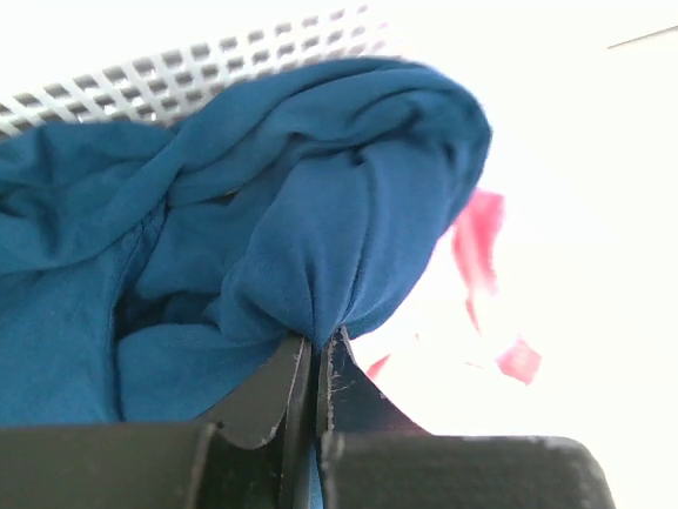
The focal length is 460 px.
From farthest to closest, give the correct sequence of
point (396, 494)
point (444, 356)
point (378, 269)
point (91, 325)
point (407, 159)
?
1. point (444, 356)
2. point (91, 325)
3. point (407, 159)
4. point (378, 269)
5. point (396, 494)

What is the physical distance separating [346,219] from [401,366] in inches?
5.85

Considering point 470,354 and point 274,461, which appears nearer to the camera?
point 274,461

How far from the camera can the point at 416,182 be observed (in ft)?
0.550

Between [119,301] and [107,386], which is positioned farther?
[119,301]

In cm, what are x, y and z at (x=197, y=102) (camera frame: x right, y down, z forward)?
(-6.2, -6.6, 20.1)

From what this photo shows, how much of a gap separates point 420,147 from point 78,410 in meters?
0.168

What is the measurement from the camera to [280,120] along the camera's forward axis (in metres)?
0.186

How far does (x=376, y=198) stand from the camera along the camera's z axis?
155 millimetres

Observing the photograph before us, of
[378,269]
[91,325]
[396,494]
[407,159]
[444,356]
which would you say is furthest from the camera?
[444,356]

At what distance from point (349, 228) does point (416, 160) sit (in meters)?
0.047

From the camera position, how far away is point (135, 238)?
0.207 metres

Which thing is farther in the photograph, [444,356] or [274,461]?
[444,356]

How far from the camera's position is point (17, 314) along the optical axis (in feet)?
0.638

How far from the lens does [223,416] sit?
0.249 feet

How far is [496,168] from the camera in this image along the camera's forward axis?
280mm

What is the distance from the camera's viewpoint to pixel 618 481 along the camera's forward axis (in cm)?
30.8

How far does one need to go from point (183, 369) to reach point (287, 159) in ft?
0.308

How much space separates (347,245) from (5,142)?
14.4cm

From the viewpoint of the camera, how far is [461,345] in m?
0.278

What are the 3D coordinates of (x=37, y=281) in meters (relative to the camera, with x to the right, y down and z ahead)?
(-0.133, 0.012, 0.201)

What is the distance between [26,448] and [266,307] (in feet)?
0.336

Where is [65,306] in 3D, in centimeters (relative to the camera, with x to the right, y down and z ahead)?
(-11.8, 2.2, 19.7)
